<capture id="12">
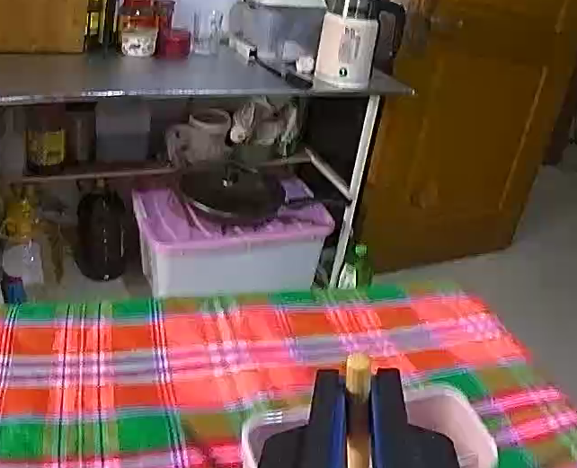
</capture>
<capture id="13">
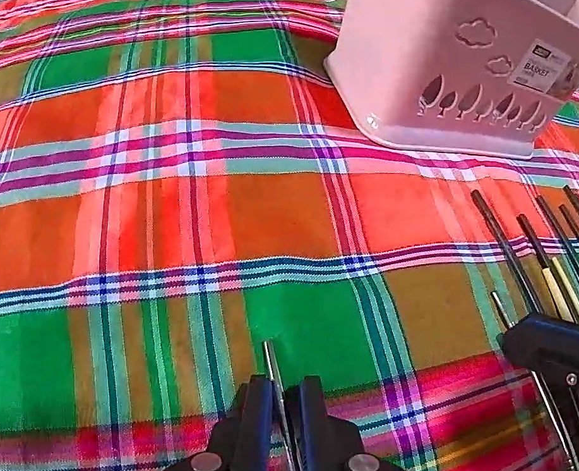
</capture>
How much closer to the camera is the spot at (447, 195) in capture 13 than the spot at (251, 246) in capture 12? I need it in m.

1.29

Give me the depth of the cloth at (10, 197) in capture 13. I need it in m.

0.14

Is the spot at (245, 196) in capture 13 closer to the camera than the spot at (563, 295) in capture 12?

Yes

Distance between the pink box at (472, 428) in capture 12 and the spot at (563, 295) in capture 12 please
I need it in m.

1.97

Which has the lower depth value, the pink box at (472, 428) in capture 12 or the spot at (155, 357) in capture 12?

pink box at (472, 428) in capture 12

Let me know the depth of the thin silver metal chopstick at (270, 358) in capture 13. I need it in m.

0.13

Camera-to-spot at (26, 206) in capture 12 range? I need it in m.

1.46

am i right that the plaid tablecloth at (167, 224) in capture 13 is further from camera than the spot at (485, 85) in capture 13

No

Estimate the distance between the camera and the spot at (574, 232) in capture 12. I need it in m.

2.54

